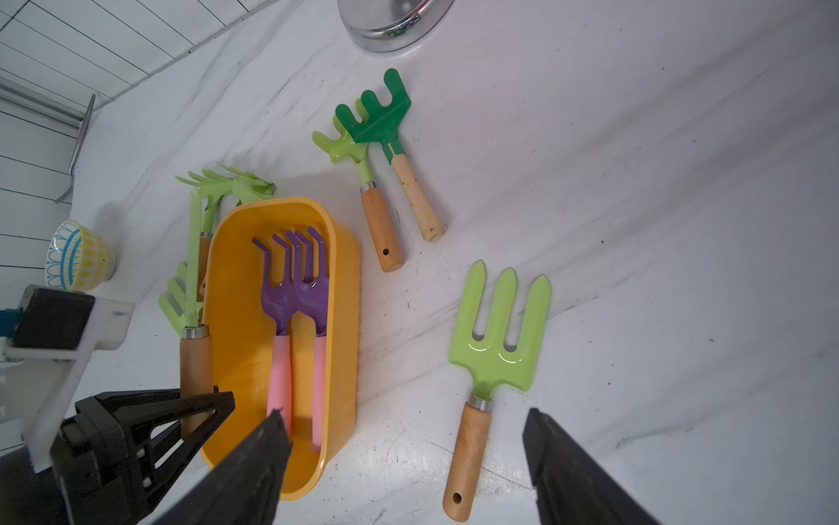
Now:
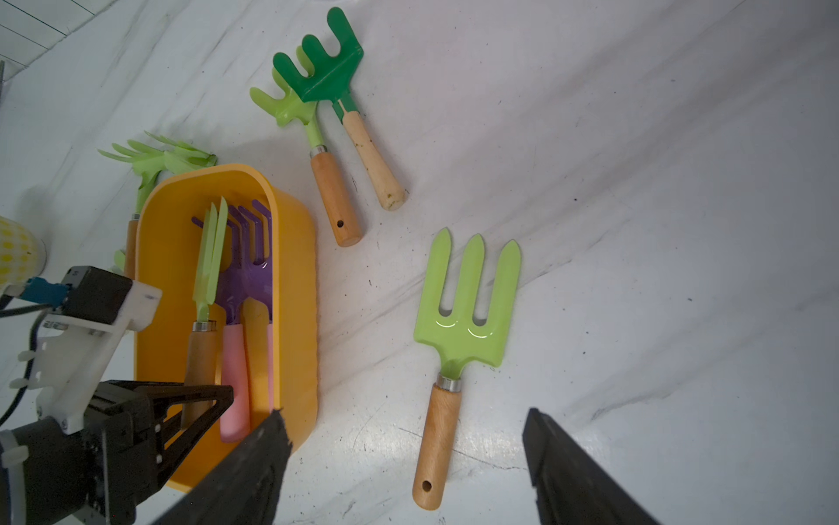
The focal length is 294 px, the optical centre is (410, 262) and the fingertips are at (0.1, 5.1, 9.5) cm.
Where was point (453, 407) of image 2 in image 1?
[484, 426]
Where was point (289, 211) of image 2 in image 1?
[342, 240]
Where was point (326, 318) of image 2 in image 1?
[366, 335]
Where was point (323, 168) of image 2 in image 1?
[372, 202]
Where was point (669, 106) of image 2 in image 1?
[689, 164]
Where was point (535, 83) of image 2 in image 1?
[566, 137]
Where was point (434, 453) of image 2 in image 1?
[465, 467]
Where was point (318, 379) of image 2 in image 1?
[356, 391]
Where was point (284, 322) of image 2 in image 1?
[334, 337]
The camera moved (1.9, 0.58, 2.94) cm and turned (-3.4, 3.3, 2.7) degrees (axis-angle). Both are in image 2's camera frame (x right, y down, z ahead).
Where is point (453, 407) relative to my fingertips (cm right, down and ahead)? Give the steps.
Same point in image 1: (484, 426)
Lens distortion: small
With the camera's turn undone = (484, 426) rotated by (3.4, -3.3, -2.7) degrees = (471, 399)
Parallax in x = 471 - 453 = 18 px
Pixels from centre = 471 - 410 = 61 px
Depth = (focal length × move right - pixels from centre × move ahead) / parallax = (294 × 1.9 - 61 × 2.94) / 18 = (558.6 - 179.34) / 18 = 379.26 / 18 = 21.1 cm
Right of the camera ≈ 3.1 cm
Down from the camera ≈ 9.7 cm
Offset = (right, down, depth) - fingertips = (3.1, 9.7, 21.1) - (0.1, 5.1, 9.5) = (3.0, 4.6, 11.6) cm
Is that point where the fingertips would close? no
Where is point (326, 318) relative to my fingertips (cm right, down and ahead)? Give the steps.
Same point in image 1: (366, 335)
Lens distortion: small
With the camera's turn undone = (366, 335) rotated by (3.4, -3.3, -2.7) degrees = (352, 320)
Parallax in x = 352 - 326 = 26 px
Pixels from centre = 352 - 410 = -58 px
Depth = (focal length × move right - pixels from centre × move ahead) / parallax = (294 × 1.9 - (-58) × 2.94) / 26 = (558.6 - (-170.52)) / 26 = 729.12 / 26 = 28.0 cm
Right of the camera ≈ -8.0 cm
Down from the camera ≈ 5.0 cm
Offset = (right, down, depth) - fingertips = (-8.0, 5.0, 28.0) - (0.1, 5.1, 9.5) = (-8.1, -0.1, 18.5) cm
Is that point where the fingertips would close? no
